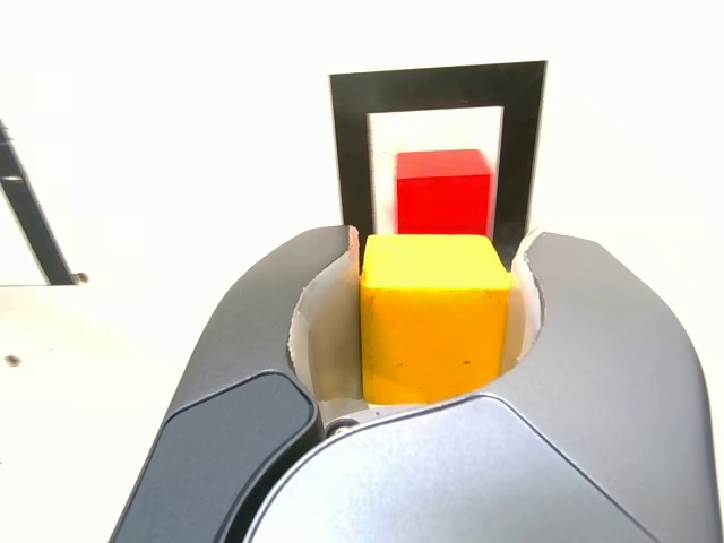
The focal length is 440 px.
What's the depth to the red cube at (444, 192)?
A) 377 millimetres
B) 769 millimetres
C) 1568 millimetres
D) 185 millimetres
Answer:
D) 185 millimetres
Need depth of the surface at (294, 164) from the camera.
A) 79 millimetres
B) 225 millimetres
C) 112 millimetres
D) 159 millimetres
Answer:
B) 225 millimetres
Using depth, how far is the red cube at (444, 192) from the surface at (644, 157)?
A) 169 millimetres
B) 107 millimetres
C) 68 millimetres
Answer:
B) 107 millimetres
